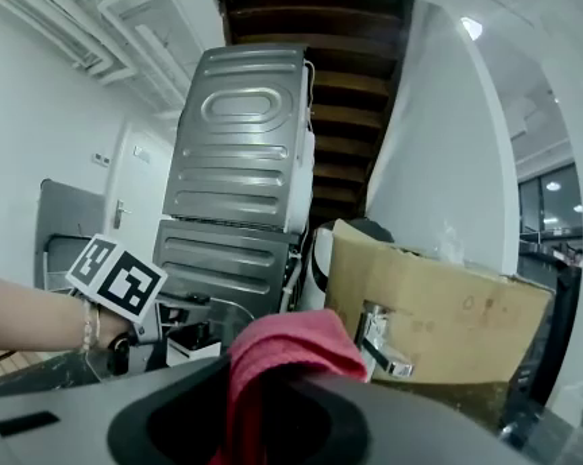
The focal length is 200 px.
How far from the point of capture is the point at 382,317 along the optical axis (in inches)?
12.88

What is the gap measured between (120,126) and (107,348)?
251.7cm

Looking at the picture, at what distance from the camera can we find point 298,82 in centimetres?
71.8

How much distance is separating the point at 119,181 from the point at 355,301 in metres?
2.441

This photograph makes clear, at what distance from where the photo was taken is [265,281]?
634mm

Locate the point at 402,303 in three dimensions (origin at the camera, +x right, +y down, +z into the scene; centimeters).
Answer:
(22.0, 13.1, 36.8)

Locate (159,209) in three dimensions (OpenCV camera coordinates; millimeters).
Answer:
(-1757, -357, 2404)

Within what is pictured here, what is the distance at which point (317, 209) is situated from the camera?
2.470 metres

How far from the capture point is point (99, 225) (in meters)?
1.345

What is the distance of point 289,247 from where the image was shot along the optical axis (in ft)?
2.145

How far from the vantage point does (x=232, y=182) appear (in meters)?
0.672

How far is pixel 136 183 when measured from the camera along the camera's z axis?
196.1cm

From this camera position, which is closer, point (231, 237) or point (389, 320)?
point (389, 320)

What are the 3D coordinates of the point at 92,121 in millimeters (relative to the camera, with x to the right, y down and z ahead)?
(-1781, -1143, 1261)

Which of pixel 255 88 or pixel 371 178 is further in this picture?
pixel 371 178

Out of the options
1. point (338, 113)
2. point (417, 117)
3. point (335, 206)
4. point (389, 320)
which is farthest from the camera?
point (335, 206)

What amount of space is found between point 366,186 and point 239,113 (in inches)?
67.23

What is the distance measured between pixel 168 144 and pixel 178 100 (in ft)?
2.517

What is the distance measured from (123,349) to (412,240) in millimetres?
1492

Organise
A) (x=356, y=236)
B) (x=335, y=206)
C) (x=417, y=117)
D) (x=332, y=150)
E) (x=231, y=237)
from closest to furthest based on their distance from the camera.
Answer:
1. (x=231, y=237)
2. (x=356, y=236)
3. (x=417, y=117)
4. (x=332, y=150)
5. (x=335, y=206)

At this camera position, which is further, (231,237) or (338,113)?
(338,113)

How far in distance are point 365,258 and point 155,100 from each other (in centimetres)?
277.2

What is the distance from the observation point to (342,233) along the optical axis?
81.4cm
